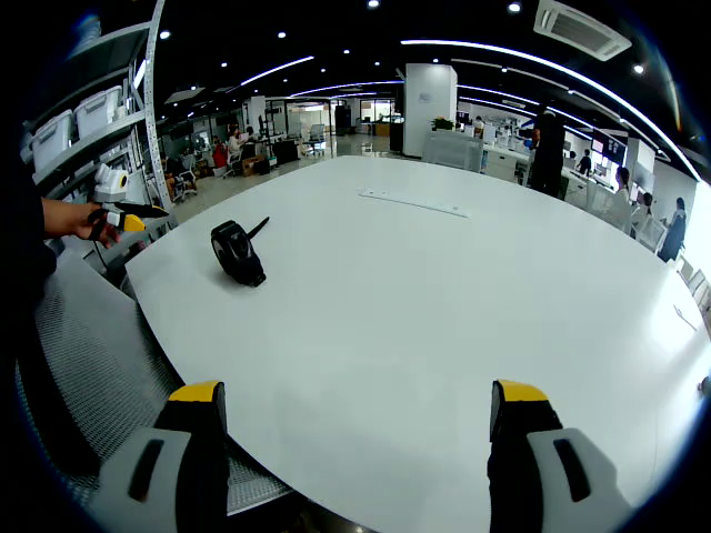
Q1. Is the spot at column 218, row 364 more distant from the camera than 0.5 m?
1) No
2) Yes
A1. 1)

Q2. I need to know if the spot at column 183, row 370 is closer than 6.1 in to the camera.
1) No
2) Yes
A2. 1)

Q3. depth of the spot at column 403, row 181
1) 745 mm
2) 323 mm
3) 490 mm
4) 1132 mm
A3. 1)

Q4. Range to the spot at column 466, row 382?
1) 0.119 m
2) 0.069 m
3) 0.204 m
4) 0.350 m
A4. 3)

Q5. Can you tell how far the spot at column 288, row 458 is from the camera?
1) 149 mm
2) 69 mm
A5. 1)

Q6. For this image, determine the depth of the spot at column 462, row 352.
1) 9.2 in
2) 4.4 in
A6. 1)

